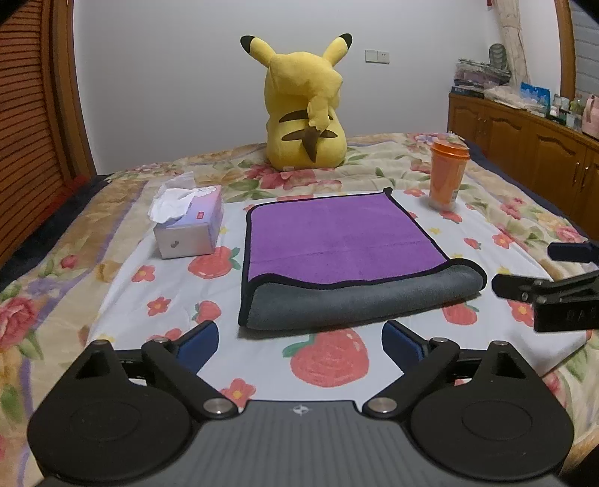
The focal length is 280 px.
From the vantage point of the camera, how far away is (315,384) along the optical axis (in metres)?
0.233

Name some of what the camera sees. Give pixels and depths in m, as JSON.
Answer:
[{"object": "orange cup", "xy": [447, 172], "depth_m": 0.457}, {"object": "yellow plush toy", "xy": [305, 112], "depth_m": 0.673}, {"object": "tissue box", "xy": [187, 229], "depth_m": 0.380}, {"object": "bed", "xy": [76, 284], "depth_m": 0.358}]

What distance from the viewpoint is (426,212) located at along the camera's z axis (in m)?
0.497

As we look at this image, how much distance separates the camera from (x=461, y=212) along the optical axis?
1.640ft

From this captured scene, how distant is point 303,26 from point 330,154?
1.207m

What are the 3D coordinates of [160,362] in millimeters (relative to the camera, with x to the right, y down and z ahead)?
(-45, 33, 77)

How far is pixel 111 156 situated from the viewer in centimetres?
145.0

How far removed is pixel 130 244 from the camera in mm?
469

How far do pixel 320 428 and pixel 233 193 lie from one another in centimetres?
64.2

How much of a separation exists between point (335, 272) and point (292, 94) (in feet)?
1.762

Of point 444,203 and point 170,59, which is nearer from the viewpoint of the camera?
point 444,203

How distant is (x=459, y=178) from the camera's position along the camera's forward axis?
1.509 feet

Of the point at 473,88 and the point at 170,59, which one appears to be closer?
the point at 170,59

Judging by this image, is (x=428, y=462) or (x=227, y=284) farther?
(x=227, y=284)

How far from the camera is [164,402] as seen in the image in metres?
0.056

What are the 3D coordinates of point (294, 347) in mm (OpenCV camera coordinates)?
(-7, 88, 268)

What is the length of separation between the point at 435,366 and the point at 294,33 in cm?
180.2

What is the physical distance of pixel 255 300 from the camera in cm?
27.1
